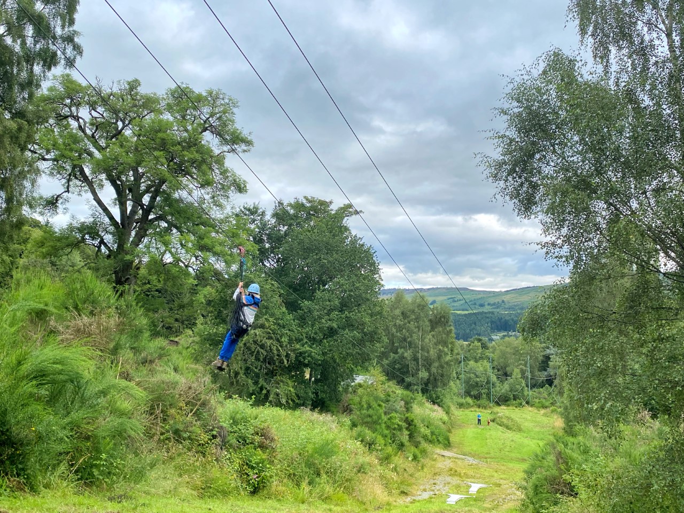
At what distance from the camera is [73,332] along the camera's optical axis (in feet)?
34.4

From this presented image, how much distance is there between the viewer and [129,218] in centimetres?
2369

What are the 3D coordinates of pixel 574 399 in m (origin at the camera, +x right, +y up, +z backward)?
(5.26, -3.23, -9.73)

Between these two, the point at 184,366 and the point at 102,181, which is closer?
the point at 184,366

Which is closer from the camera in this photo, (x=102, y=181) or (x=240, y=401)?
(x=240, y=401)

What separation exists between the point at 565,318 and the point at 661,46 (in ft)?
23.9

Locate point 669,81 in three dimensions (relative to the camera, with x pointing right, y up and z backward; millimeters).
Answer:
(7578, 4052, -9969)

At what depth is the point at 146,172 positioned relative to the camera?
22.5 meters

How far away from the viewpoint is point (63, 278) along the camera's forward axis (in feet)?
42.0

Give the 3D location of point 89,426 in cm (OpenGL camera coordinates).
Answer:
(-462, -312, -788)

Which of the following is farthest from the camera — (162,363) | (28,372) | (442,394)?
(442,394)

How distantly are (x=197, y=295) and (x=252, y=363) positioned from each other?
5.82 metres

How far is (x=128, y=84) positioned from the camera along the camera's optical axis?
922 inches

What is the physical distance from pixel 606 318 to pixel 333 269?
23.2m

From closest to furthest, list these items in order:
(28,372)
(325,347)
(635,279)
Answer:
(28,372)
(635,279)
(325,347)

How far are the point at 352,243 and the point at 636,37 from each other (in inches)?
955

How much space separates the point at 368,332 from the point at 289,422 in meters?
13.7

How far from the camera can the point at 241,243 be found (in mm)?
24609

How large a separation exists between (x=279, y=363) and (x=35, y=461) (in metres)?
20.6

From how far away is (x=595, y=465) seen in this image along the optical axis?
38.1ft

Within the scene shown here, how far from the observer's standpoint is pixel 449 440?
38750mm

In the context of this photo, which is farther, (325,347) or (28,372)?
(325,347)

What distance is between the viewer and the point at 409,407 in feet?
112
